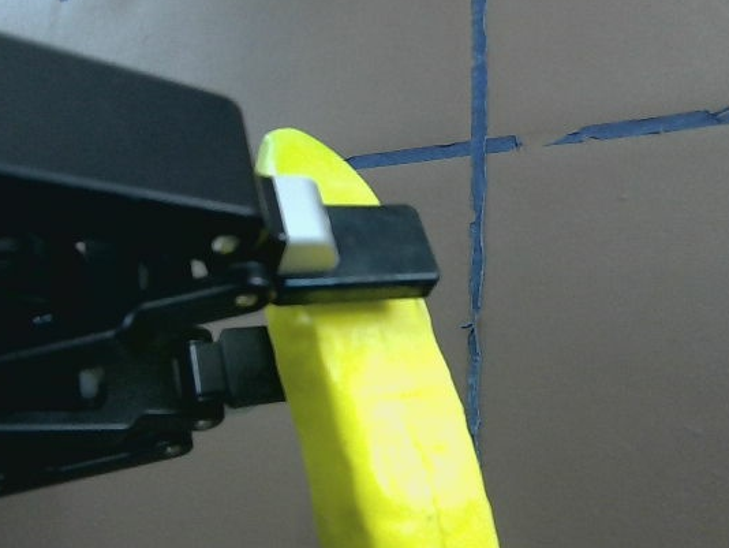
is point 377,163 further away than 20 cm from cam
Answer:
Yes.
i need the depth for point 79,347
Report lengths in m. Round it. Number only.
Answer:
0.12
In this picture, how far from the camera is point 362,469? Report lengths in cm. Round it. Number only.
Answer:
12
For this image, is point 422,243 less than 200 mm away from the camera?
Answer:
Yes.
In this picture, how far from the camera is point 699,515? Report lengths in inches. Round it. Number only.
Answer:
12
